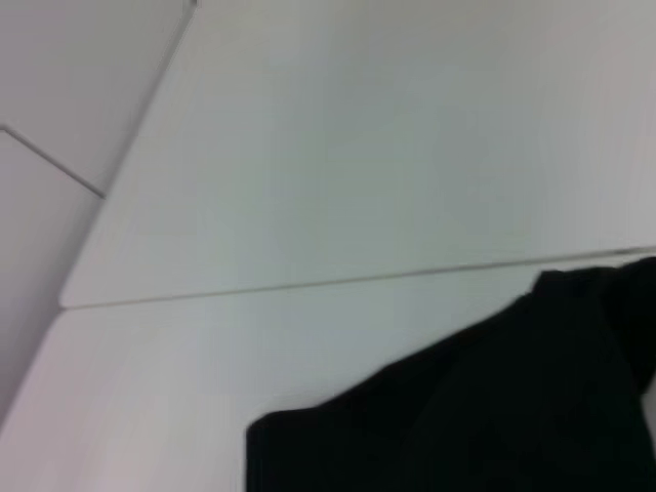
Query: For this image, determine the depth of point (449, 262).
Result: Maybe 45.2 cm.
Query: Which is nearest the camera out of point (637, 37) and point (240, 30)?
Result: Point (637, 37) is in front.
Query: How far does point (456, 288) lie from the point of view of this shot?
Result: Maybe 43.8 cm.
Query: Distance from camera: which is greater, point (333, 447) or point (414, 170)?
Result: Point (414, 170) is deeper.
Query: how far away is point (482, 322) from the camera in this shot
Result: 40.9 cm from the camera.
